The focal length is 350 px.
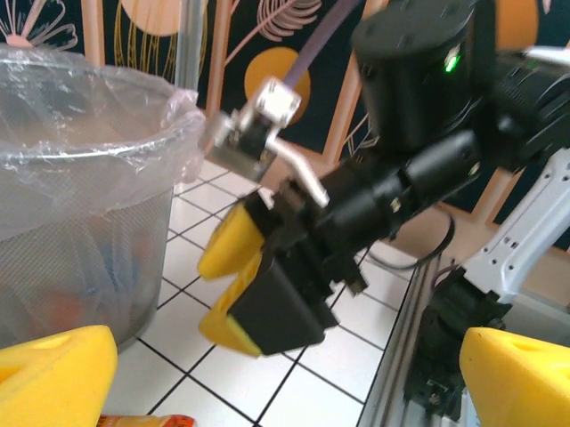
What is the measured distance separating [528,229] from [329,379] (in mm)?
305

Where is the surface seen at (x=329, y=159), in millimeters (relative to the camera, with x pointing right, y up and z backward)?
(109, 133, -842)

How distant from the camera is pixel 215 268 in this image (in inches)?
10.61

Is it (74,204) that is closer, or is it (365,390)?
(74,204)

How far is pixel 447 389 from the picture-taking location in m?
0.464

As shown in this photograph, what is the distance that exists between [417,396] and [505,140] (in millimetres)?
371

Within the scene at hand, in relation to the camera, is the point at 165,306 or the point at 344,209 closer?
the point at 344,209

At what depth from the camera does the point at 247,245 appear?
0.887ft

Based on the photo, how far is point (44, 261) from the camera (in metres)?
0.298

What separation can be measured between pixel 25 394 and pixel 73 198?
0.766 feet

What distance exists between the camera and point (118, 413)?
0.368 meters

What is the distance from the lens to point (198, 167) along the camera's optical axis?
37.9cm

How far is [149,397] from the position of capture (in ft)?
1.276

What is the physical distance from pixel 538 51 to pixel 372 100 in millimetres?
173

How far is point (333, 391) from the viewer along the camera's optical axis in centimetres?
44.4

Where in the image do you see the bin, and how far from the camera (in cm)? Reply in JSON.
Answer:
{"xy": [81, 178], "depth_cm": 25.6}

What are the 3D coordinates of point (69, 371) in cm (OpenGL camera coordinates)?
(-4.6, -3.4, -7.5)

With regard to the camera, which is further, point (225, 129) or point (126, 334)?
point (126, 334)
